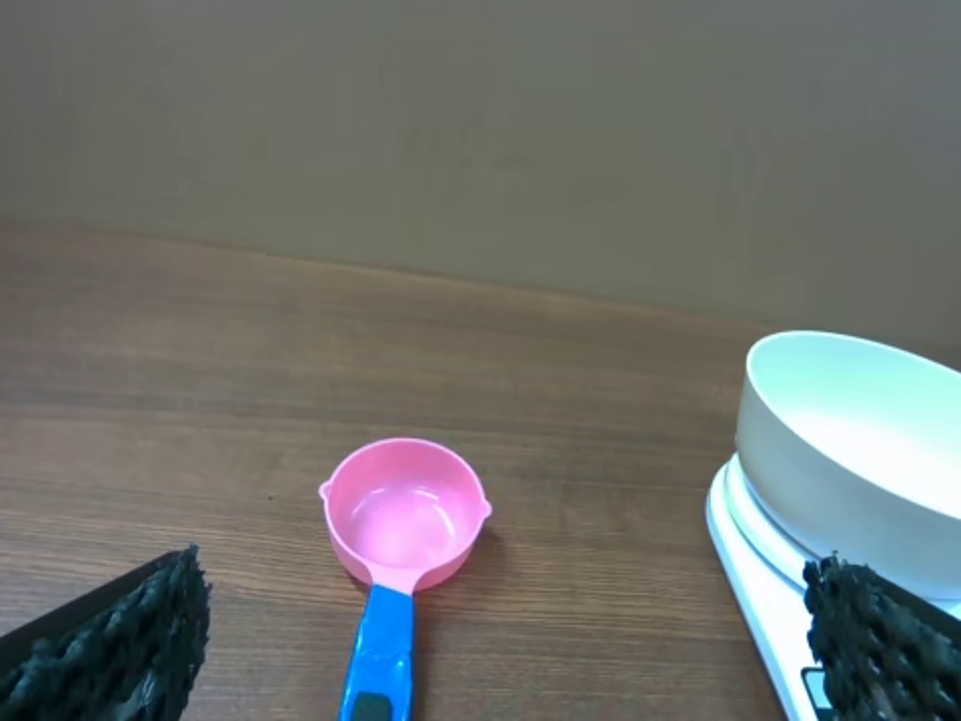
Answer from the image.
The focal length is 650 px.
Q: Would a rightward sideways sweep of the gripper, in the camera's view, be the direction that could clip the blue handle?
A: No
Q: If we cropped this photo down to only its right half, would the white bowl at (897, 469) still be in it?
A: Yes
